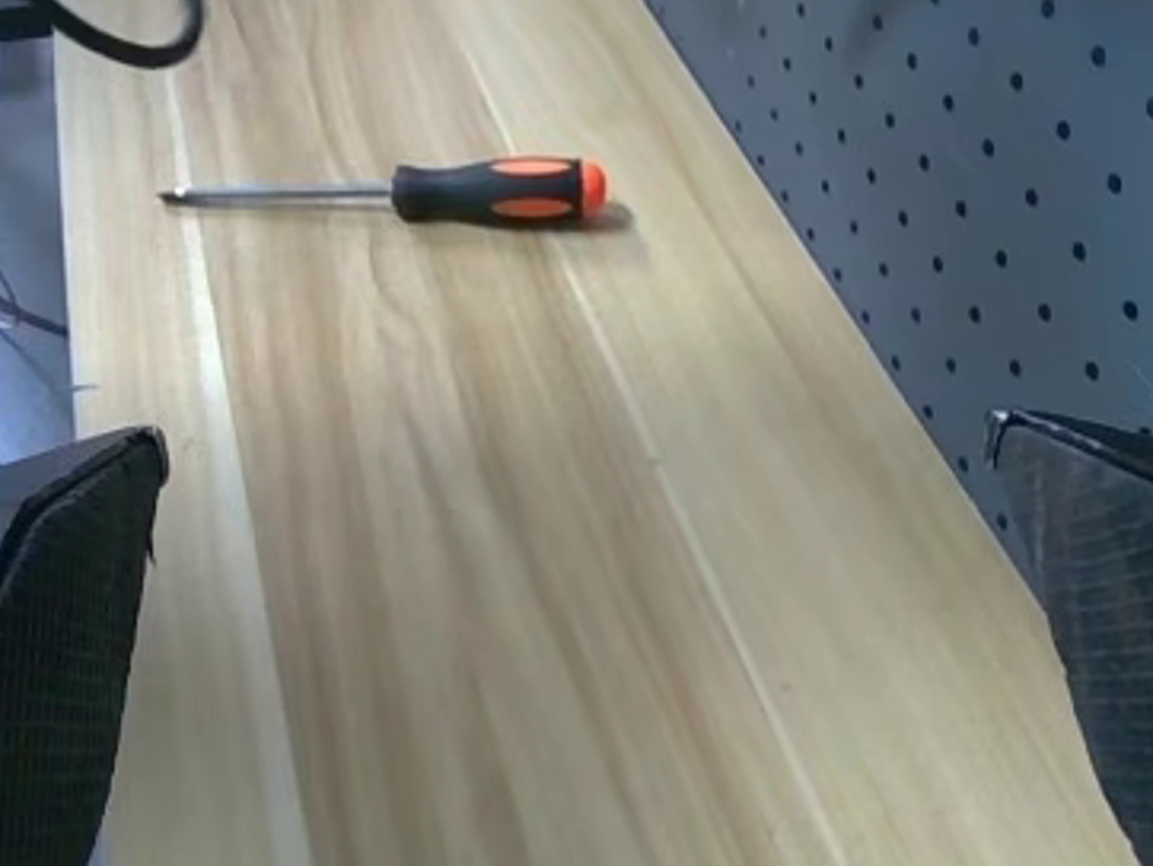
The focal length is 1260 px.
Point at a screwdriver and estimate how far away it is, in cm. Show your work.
Location: (520, 189)
Endpoints: (164, 191), (606, 191)
Size in pixels = 606 - 164 = 442 px
Actual size: about 17.8 cm
Depth = focal length * actual size / size in pixels = 1260 * 17.8 / 442 = 50.7 cm
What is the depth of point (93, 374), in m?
0.443
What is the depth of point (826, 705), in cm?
36.1
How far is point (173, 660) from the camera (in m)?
0.367
